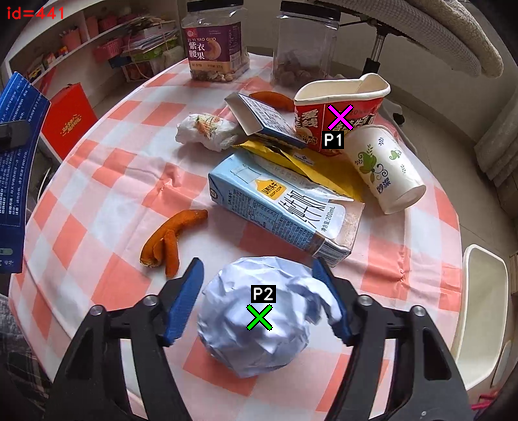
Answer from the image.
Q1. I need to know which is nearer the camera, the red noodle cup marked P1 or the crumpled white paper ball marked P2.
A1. The crumpled white paper ball is in front.

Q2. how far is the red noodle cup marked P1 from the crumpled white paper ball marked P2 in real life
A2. About 0.169 m.

